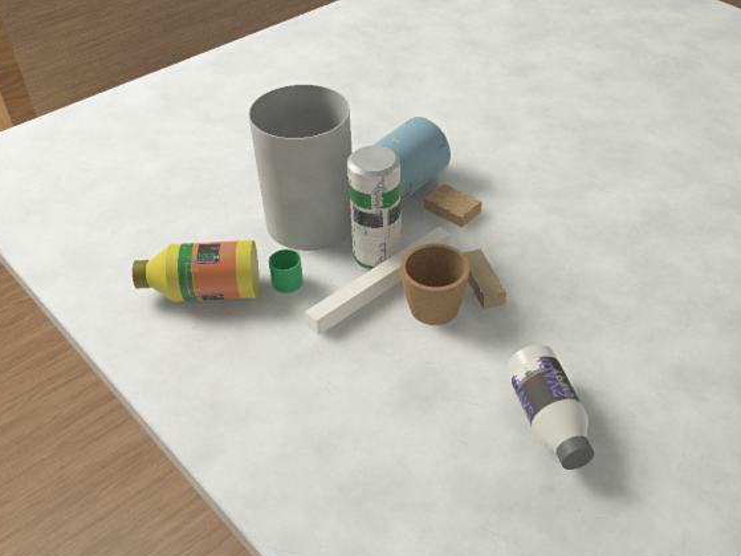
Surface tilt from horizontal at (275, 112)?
Approx. 90°.
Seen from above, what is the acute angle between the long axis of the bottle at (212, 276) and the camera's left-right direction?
Approx. 2°.
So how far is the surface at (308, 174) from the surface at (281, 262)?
Approx. 4 inches.
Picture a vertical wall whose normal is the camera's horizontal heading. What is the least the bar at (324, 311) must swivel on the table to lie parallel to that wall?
Approx. 42°.
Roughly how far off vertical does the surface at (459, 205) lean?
Approx. 90°.
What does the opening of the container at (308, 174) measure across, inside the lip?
Approx. 4 inches.
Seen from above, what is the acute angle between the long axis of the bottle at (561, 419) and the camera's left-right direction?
Approx. 77°.
